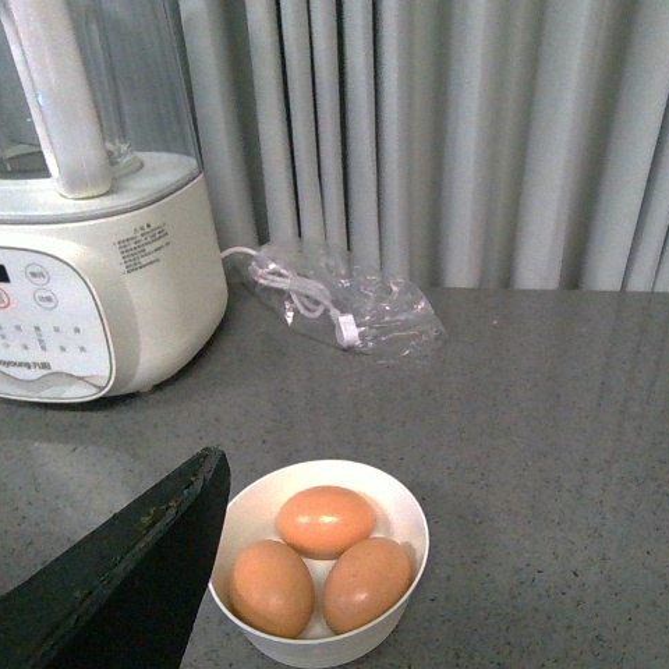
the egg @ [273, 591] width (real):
4.5 cm
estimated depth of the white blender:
39.1 cm
